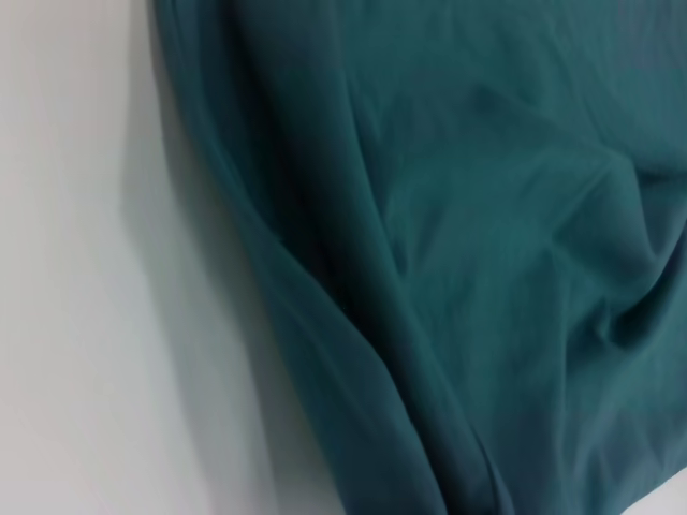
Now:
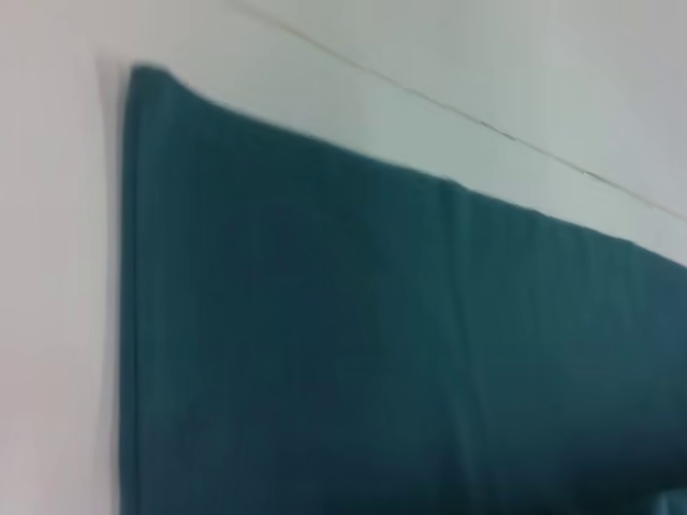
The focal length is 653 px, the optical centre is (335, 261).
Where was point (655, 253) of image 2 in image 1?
out of view
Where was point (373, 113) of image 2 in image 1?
out of view
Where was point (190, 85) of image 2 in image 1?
out of view
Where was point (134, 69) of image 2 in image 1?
out of view
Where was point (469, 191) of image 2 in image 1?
out of view
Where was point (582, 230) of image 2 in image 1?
out of view
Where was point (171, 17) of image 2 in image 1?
out of view
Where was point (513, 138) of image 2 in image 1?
out of view
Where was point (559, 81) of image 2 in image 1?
out of view
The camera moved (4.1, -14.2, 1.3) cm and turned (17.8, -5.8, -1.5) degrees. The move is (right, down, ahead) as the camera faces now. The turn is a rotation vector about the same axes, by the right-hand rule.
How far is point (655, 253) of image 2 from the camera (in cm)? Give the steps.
In image 1: out of view, so can't triangulate
Depth ≈ 51.8 cm
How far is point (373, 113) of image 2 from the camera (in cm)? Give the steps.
In image 1: out of view, so can't triangulate
Depth ≈ 36.1 cm
